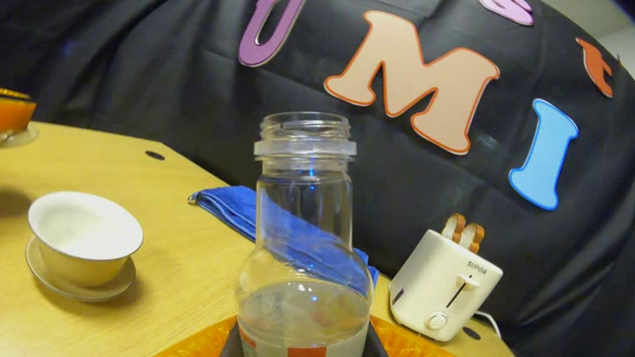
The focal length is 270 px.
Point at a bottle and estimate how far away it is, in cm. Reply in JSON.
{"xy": [304, 283], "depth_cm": 9.6}
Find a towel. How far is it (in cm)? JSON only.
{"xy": [226, 202], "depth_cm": 50.9}
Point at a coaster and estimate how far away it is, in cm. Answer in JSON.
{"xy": [123, 281], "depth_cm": 17.3}
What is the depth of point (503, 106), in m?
0.493
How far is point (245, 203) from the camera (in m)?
0.566
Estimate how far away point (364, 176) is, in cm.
60.5
